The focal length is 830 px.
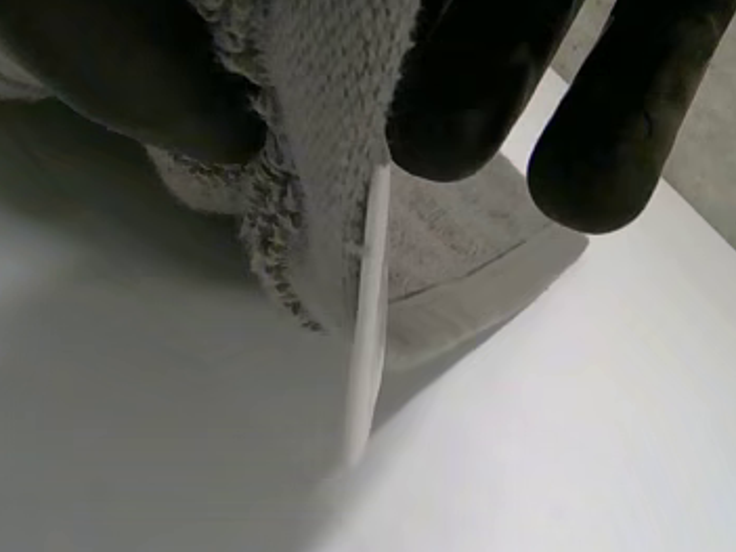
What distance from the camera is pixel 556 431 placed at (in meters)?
0.29

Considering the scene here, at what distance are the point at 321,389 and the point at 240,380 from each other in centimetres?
2.6

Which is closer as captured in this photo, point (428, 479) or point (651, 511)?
point (428, 479)

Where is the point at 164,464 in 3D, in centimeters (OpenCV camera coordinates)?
(-4.4, 4.0, 17.8)

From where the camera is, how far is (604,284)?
1.347 feet

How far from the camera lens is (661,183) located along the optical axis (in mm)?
658

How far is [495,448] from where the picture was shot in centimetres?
25.9

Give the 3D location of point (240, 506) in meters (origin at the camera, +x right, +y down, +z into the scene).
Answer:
(-0.028, 0.051, 0.184)

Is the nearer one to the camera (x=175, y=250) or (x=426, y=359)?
(x=175, y=250)

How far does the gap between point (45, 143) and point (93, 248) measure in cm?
3.2

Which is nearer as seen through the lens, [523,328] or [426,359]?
[426,359]

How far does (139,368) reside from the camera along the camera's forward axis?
0.620ft

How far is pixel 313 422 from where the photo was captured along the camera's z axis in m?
0.21

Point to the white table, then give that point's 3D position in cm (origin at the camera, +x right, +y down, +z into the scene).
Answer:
(613, 538), at (7.7, 8.3, 26.8)

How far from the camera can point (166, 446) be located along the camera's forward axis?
0.18 m

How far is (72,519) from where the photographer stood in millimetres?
157

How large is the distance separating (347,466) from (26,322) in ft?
0.28

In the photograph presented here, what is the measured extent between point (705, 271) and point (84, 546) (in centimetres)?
48.4
